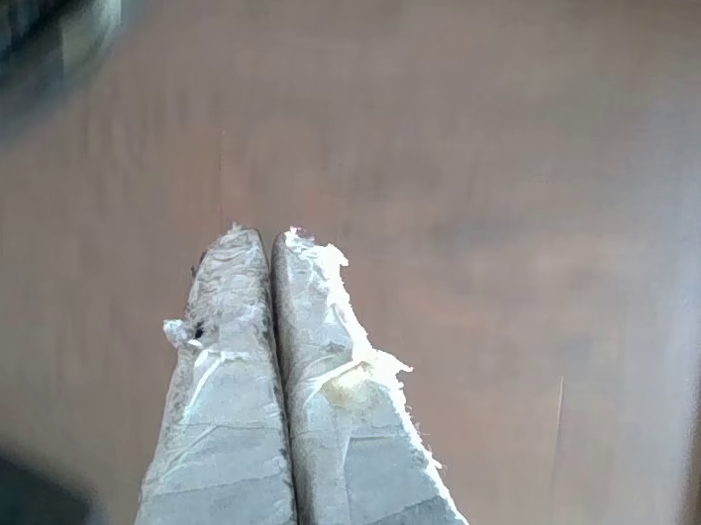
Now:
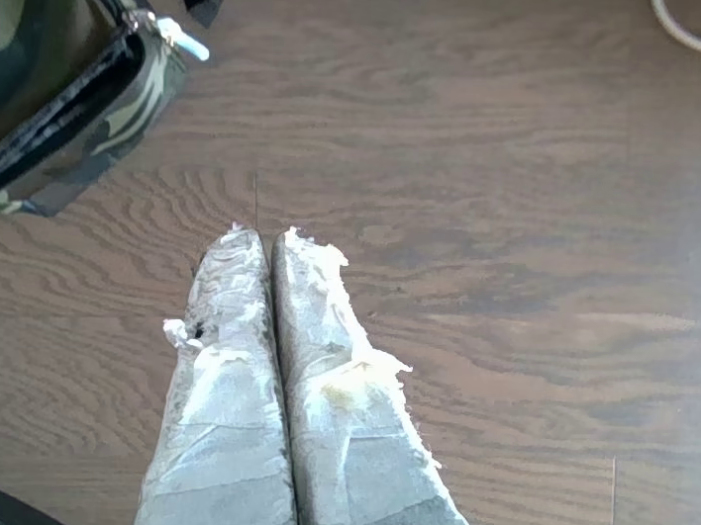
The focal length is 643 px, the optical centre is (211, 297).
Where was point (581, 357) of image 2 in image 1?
[536, 290]
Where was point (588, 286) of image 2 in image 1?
[548, 220]
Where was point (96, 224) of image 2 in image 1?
[52, 151]
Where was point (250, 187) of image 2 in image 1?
[213, 113]
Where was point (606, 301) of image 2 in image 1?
[564, 235]
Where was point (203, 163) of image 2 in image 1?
[164, 86]
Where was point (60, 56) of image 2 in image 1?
out of view
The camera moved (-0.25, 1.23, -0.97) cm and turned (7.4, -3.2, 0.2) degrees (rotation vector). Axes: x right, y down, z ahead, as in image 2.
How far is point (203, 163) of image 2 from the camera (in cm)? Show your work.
Match in image 1: (164, 86)
Lens distortion: small
Without the rotation = (164, 86) rotated by (-7.4, 3.2, -0.2) degrees = (200, 175)
Shift in y = 175 - 163 = 12 px
Pixels from centre = 175 - 297 = -122 px
Depth = (focal length * move down - pixels from centre * move ahead) / shift = (643 * 1.23 - (-122) * (-0.97)) / 12 = (790.89 - 118.34) / 12 = 672.55 / 12 = 56.0 cm
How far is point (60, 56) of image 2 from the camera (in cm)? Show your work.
Match in image 1: out of view, so can't triangulate
Depth by eye ~ 40.1 cm
